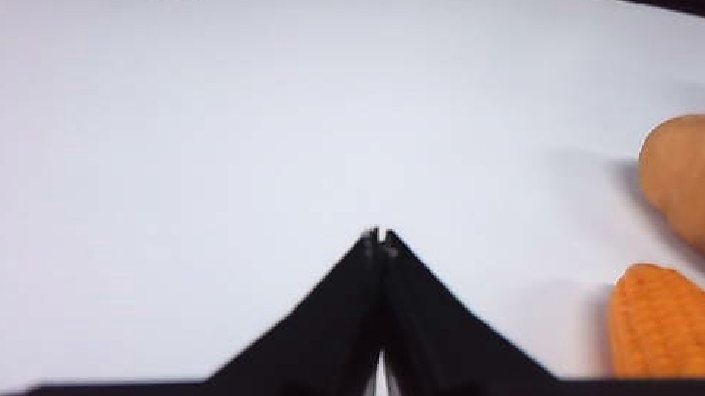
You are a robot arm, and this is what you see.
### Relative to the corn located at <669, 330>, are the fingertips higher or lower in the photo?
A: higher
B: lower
A

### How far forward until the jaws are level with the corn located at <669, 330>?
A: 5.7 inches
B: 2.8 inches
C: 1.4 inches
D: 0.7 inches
B

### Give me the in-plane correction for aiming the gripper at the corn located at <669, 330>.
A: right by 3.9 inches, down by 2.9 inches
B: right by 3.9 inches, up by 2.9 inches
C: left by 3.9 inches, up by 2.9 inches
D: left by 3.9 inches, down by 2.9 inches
A

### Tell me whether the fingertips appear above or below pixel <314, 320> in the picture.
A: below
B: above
B

